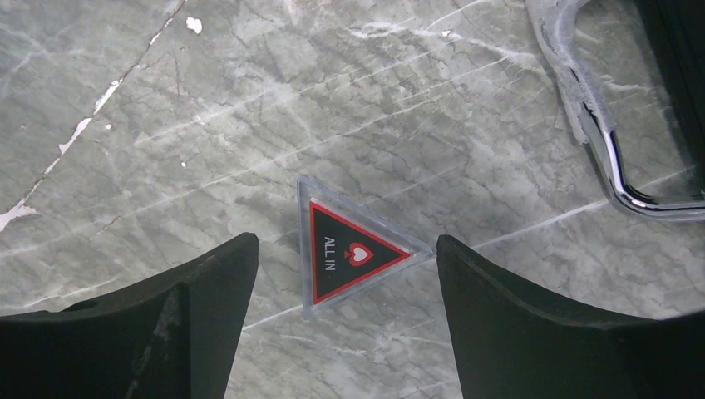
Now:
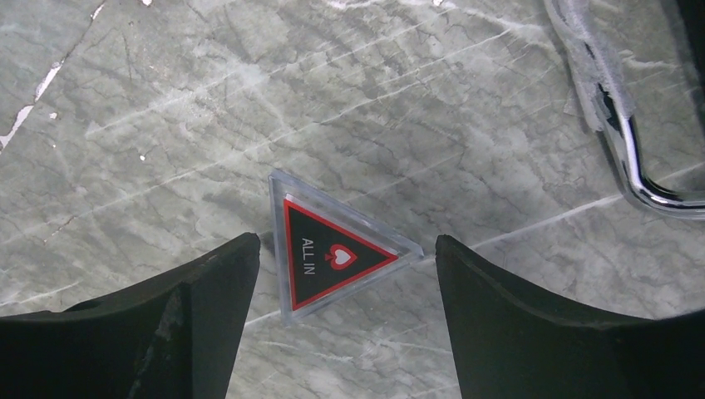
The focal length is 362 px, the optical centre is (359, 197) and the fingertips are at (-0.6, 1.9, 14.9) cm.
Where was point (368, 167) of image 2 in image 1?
[384, 174]
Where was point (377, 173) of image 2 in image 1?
[392, 179]
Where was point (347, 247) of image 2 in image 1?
[365, 245]
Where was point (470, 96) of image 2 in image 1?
[474, 112]
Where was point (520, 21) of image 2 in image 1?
[515, 49]
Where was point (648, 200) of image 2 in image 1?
[629, 204]
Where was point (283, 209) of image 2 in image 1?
[309, 210]
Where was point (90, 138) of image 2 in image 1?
[138, 146]
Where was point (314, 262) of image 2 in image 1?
[335, 259]
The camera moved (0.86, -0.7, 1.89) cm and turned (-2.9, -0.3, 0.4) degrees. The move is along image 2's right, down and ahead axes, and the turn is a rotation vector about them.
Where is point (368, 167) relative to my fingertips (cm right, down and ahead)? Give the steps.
In image 1: (384, 174)
Lens distortion: small
Corrected for the turn = (384, 174) rotated by (2.9, 0.3, -0.4) degrees = (386, 155)
Parallax in x = 386 − 368 = 18 px
Pixels from centre = 386 − 359 = 27 px
Depth = (focal length × move right − pixels from centre × move ahead) / parallax = (362 × 0.86 − 27 × 1.89) / 18 = (311.32 − 51.03) / 18 = 260.29 / 18 = 14.5 cm
Right of the camera = (x − centre x) × depth / focal length = (368 − 359) × 14.5 / 362 = 0.4 cm
Down from the camera = (y − centre y) × depth / focal length = (167 − 197) × 14.5 / 362 = -1.2 cm
Offset = (right, down, depth) − fingertips = (0.4, -1.2, 14.5) − (-0.6, 1.9, 14.9) = (1.0, -3.1, -0.4) cm
Would closing now pinch that exact spot? no
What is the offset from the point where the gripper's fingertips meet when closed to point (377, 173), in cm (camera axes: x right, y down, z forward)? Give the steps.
In image 1: (392, 179)
Lens distortion: small
Corrected for the turn = (392, 179) rotated by (2.9, 0.3, -0.4) degrees = (394, 160)
Parallax in x = 394 − 377 = 17 px
Pixels from centre = 394 − 359 = 35 px
Depth = (focal length × move right − pixels from centre × move ahead) / parallax = (362 × 0.86 − 35 × 1.89) / 17 = (311.32 − 66.15) / 17 = 245.17 / 17 = 14.4 cm
Right of the camera = (x − centre x) × depth / focal length = (377 − 359) × 14.4 / 362 = 0.7 cm
Down from the camera = (y − centre y) × depth / focal length = (173 − 197) × 14.4 / 362 = -1.0 cm
Offset = (right, down, depth) − fingertips = (0.7, -1.0, 14.4) − (-0.6, 1.9, 14.9) = (1.3, -2.9, -0.5) cm
Would closing now pinch that exact spot? no
